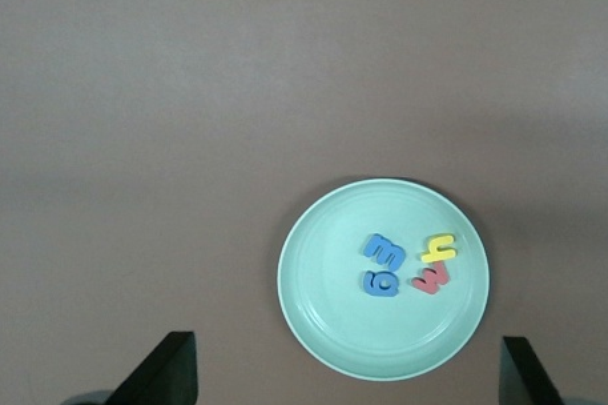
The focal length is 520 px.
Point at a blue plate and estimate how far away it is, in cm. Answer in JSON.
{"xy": [375, 337], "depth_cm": 51.7}
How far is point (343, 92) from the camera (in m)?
0.488
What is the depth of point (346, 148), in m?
0.495
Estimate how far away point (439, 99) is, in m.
0.490
